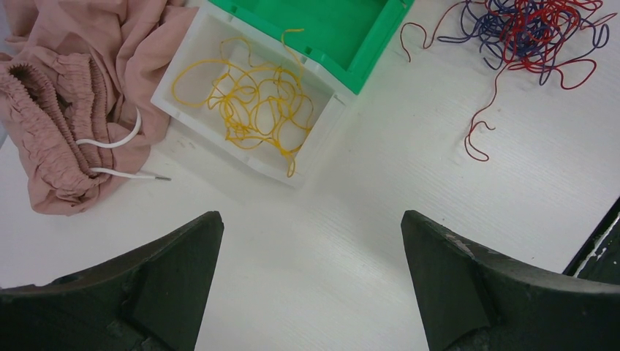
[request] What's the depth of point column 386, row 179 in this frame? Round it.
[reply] 0.37 m
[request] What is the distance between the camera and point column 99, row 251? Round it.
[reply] 0.43 m
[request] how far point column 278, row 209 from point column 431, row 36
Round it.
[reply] 0.27 m
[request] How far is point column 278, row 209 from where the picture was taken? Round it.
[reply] 0.39 m
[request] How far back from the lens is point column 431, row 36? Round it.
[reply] 0.36 m
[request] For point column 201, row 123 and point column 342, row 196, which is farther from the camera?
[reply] point column 342, row 196
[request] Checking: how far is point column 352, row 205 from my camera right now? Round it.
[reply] 0.38 m
